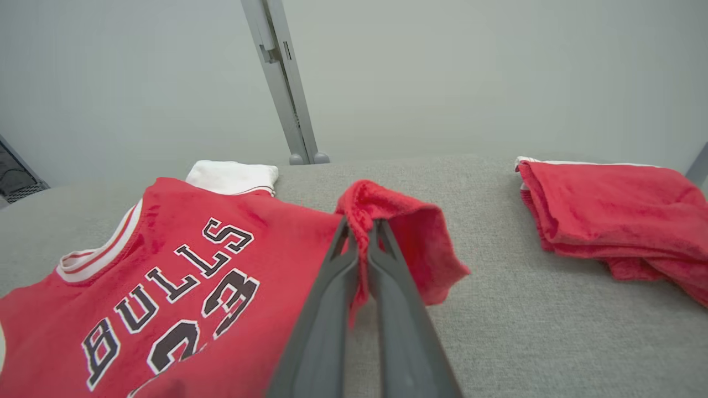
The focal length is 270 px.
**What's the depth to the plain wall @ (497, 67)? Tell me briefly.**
The distance from the camera to the plain wall @ (497, 67) is 55.1 centimeters.

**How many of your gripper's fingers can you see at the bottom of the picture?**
Two

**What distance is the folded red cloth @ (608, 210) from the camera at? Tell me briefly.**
The folded red cloth @ (608, 210) lies at roughly 19.2 centimeters from the camera.

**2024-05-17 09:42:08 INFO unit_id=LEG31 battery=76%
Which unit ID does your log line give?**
The unit ID is LEG31.

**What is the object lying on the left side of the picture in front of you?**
It is a red Bulls basketball jersey.

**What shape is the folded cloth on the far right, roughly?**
Rectangular

